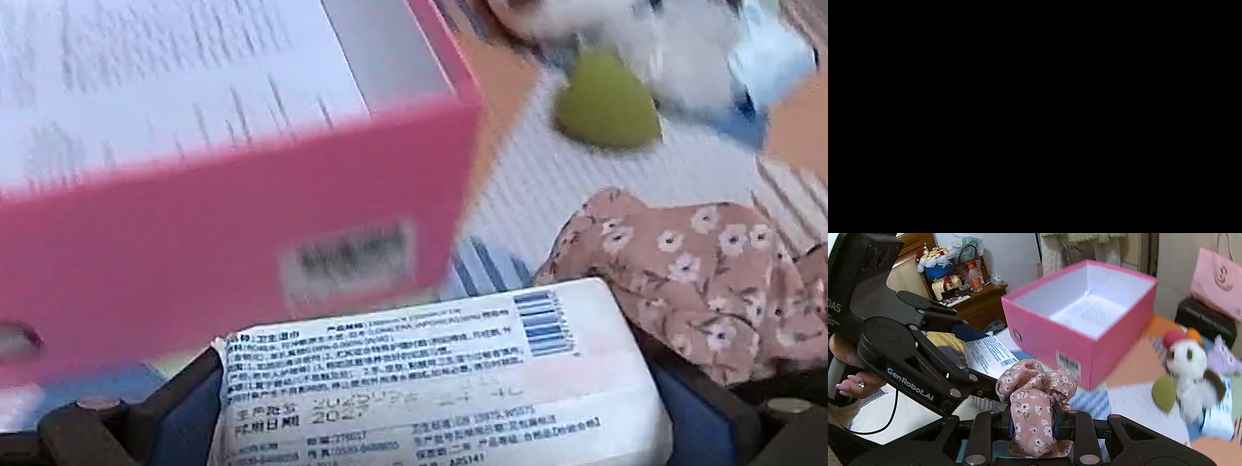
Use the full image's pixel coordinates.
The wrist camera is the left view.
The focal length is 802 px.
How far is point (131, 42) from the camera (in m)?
0.403
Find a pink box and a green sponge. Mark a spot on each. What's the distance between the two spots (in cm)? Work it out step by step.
Pink box: pixel (151, 95), depth ≈ 37.9 cm
Green sponge: pixel (606, 106), depth ≈ 36.8 cm
Offset across the image ≈ 22.1 cm
Depth offset = 37.9 - 36.8 = 1.1 cm
Distance = √(offset across the image² + depth offset²) = √(22.1² + 1.1²) = 22.1 cm
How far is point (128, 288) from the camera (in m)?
0.244
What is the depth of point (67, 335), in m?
0.252
